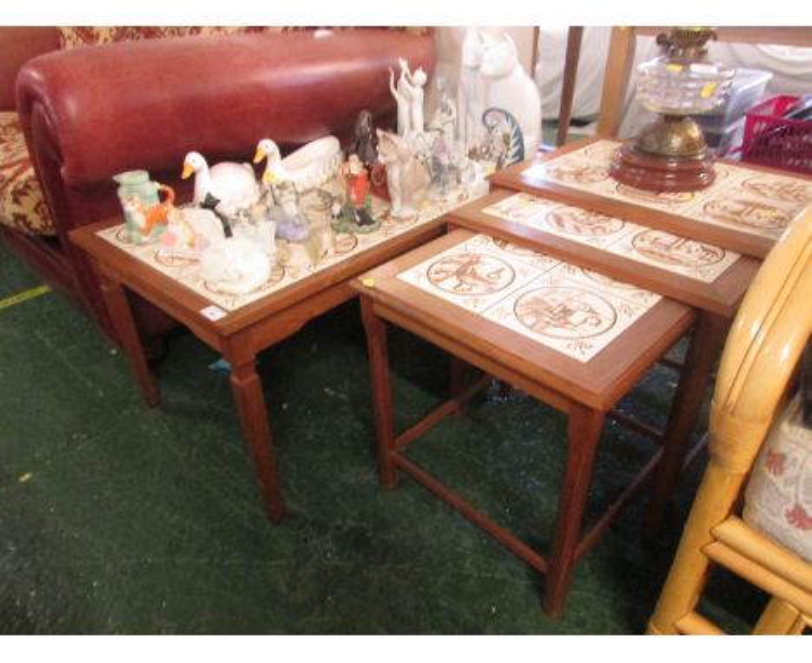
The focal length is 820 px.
For this photo, is the figurine of a woman at (413, 94) or the occasional table at (242, 311) closer to the camera? Format: JSON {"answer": "occasional table"}
Estimate the camera's range to the white swan figurine at (301, 162). Give it in meters. Format: JSON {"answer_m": 1.60}
How far back from the lens is the point at (625, 330) in meters? Format: JSON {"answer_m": 1.14}
Range to the brass oil lamp in meters? Format: JSON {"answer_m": 1.43}
